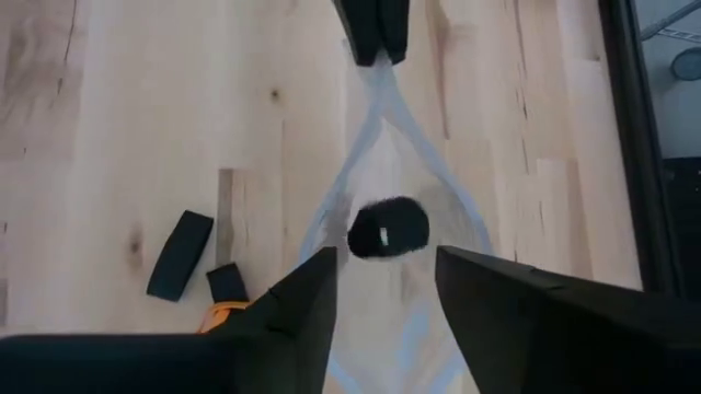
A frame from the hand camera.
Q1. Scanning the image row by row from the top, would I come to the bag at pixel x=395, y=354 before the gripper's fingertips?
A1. No.

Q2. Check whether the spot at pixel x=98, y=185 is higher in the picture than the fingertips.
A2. Yes.

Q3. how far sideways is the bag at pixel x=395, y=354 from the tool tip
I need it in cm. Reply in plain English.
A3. Something like 2 cm to the right.

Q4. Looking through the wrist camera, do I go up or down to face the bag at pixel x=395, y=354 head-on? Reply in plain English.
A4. Shift down.

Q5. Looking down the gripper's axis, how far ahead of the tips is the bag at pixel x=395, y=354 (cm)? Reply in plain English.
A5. About 10 cm.

